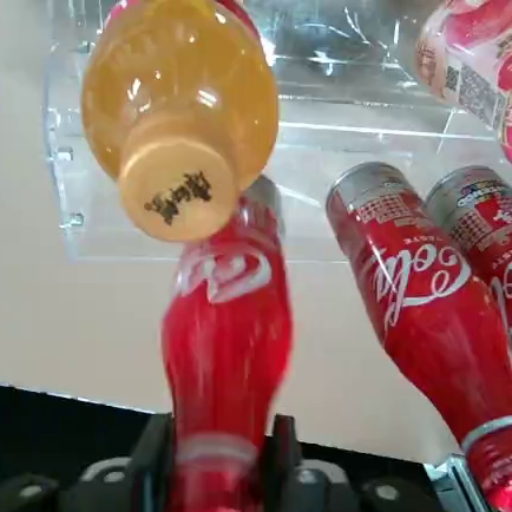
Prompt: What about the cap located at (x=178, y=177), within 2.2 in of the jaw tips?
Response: no

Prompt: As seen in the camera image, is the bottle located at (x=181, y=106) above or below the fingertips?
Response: above

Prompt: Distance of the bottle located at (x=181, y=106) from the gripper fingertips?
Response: 10.6 cm

